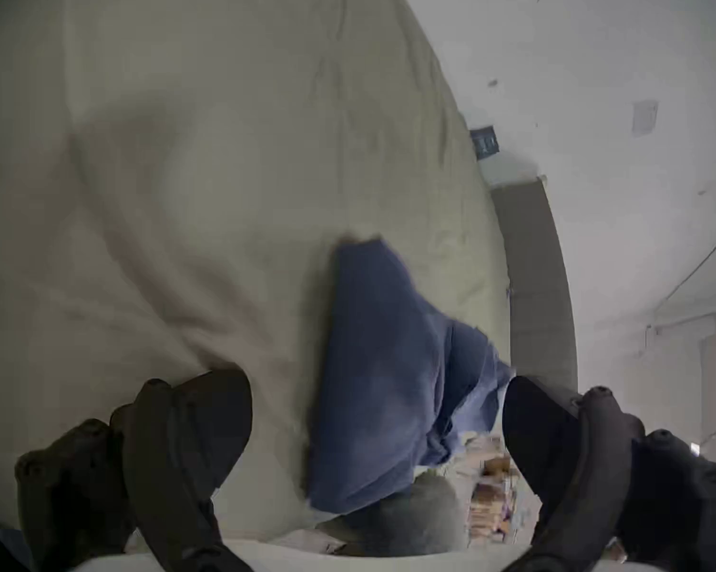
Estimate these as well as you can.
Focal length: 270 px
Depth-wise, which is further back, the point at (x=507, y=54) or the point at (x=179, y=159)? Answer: the point at (x=507, y=54)
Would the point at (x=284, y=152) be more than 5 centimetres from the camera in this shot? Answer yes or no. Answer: yes
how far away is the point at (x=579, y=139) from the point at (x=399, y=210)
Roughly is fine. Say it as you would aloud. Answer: one hundred thirty-nine centimetres
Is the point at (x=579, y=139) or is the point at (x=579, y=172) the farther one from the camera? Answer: the point at (x=579, y=172)
